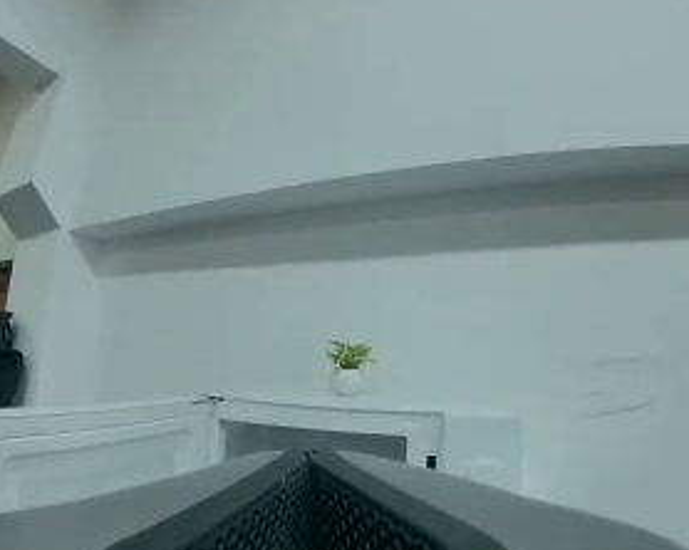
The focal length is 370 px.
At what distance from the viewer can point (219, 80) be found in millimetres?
1071

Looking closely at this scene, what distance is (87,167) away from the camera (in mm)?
1227

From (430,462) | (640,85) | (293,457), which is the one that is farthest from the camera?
(640,85)

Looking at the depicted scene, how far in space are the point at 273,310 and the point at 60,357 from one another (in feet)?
2.825

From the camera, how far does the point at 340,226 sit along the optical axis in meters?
0.999

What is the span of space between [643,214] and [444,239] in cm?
48.2

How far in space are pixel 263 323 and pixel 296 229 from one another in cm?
28.1

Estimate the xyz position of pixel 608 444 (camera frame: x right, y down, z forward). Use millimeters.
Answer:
(574, 365, 690)

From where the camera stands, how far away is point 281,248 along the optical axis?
1047mm

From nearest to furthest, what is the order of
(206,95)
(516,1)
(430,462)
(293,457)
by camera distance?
(293,457) → (430,462) → (516,1) → (206,95)

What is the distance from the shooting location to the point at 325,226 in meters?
1.015

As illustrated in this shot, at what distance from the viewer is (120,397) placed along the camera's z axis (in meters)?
1.147

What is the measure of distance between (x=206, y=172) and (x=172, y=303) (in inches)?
17.84

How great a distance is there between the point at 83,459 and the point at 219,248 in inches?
33.81

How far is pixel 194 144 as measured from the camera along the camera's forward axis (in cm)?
103.5

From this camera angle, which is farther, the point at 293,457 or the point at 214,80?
the point at 214,80

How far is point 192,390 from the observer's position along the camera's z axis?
105.3cm

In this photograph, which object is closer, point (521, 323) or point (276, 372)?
point (521, 323)

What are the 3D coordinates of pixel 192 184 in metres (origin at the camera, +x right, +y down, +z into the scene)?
(-0.437, -0.261, 1.001)

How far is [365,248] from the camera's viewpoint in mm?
965

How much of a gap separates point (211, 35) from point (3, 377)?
4.766 ft

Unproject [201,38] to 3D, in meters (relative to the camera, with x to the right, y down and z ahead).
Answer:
(-0.508, -0.871, 1.164)

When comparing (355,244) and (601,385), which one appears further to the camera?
(355,244)
